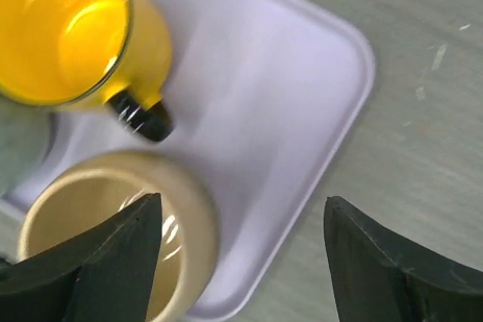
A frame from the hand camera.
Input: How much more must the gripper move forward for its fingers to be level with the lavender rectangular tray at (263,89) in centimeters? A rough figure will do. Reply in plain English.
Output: 13 cm along the approach axis.
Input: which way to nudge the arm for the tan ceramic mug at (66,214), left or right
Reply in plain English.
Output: From what I can see, left.
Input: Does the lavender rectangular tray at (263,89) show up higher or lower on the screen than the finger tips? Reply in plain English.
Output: The lavender rectangular tray at (263,89) is higher in the photo.
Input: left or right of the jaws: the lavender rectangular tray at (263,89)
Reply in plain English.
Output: I'm going with right.
